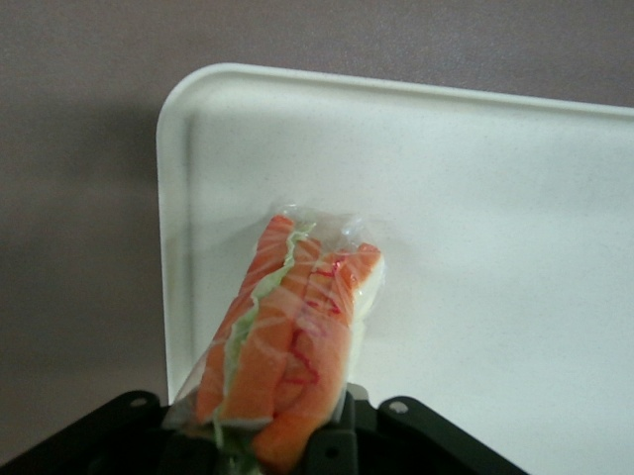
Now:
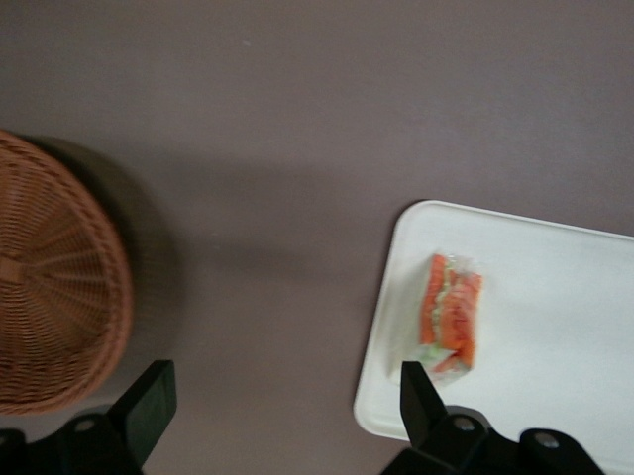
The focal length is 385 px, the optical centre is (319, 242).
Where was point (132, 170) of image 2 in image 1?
out of view
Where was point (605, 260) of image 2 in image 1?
[593, 173]
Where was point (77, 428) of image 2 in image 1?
on the gripper
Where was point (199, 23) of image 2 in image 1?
out of view
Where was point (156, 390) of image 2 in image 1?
on the gripper
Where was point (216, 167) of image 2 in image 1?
out of view
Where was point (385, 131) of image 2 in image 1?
out of view
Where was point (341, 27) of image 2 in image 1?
out of view
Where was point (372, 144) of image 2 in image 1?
out of view
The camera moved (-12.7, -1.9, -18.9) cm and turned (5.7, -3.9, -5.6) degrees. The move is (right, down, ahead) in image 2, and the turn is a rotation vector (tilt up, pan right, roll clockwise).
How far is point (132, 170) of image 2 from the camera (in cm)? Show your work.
In image 1: out of view, so can't triangulate
Depth by eye ≈ 37.9 cm
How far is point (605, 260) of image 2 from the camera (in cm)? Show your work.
In image 1: (593, 173)
Lens distortion: small
Corrected for the turn = (593, 173) rotated by (-5.7, 3.9, 5.6) degrees = (635, 239)
Parallax in x = 635 − 605 = 30 px
Pixels from centre = 635 − 319 = 316 px
Depth = (focal length × move right − pixels from centre × move ahead) / parallax = (385 × (-12.7) − 316 × (-18.9)) / 30 = (-4889.5 − (-5972.4)) / 30 = 1082.9 / 30 = 36.1 cm
